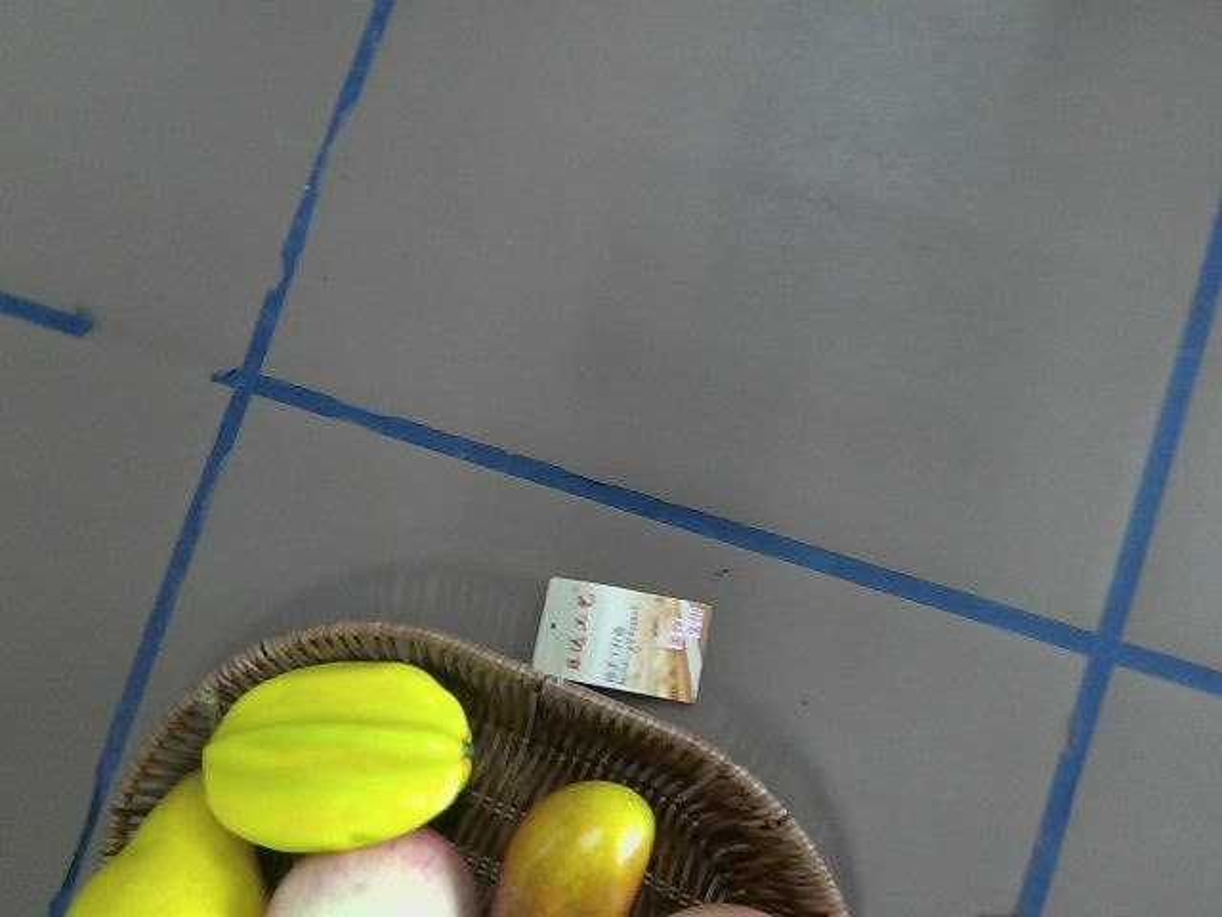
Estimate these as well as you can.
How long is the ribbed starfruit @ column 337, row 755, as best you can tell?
Approximately 0.102m.

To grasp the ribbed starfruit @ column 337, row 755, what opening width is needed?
Approximately 0.070m.

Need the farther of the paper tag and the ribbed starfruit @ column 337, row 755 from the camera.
The paper tag.

